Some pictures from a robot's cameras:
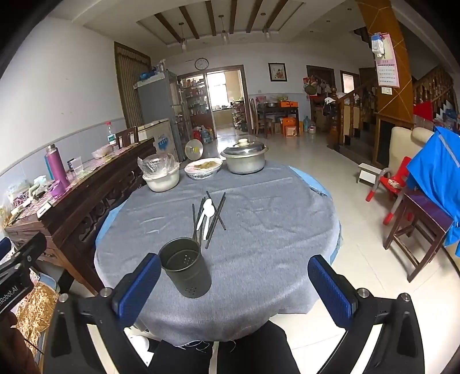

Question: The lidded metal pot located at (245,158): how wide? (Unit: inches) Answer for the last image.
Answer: 8.1 inches

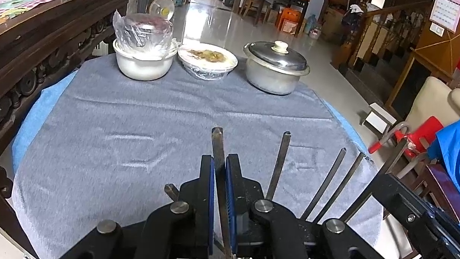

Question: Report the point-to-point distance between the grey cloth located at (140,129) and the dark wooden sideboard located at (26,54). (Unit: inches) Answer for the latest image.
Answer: 12.1 inches

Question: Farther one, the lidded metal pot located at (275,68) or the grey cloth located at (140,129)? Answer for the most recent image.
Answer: the lidded metal pot

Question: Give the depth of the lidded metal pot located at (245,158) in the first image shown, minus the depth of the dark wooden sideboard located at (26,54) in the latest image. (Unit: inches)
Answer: 14.7 inches

